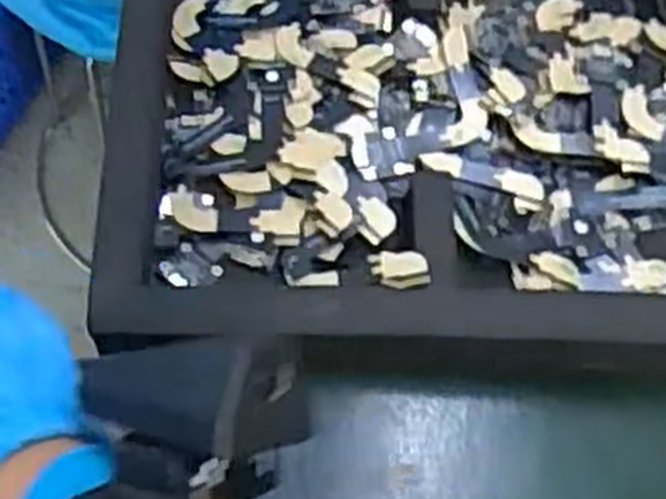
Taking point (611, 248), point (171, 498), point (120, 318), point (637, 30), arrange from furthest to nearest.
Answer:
point (637, 30) → point (611, 248) → point (120, 318) → point (171, 498)

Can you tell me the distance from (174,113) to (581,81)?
6.73 inches

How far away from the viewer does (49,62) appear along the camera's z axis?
1301 millimetres

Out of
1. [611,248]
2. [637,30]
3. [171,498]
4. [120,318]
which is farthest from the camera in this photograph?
[637,30]

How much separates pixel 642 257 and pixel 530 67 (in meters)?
0.09

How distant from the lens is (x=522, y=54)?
447 mm

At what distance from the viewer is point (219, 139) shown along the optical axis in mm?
425

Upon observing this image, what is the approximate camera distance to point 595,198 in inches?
16.63

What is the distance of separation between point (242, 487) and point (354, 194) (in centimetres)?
16.9

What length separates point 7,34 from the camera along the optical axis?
122.4 cm

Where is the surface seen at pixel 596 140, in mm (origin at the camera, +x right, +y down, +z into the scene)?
(104, -43, 430)

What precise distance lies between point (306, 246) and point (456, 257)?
0.06 metres

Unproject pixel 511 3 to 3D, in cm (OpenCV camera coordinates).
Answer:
(7.6, -10.7, 46.1)

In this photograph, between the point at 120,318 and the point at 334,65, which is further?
the point at 334,65

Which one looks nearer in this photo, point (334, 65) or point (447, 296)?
point (447, 296)

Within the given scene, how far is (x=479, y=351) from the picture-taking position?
381mm

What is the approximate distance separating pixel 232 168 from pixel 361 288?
0.263ft

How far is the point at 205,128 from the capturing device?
0.43 metres

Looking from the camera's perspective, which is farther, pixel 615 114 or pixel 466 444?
pixel 615 114

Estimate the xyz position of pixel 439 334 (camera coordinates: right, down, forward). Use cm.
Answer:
(3.7, 3.1, 37.1)

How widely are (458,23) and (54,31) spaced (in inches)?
19.35

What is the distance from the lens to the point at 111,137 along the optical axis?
425 mm

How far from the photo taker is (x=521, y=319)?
376mm
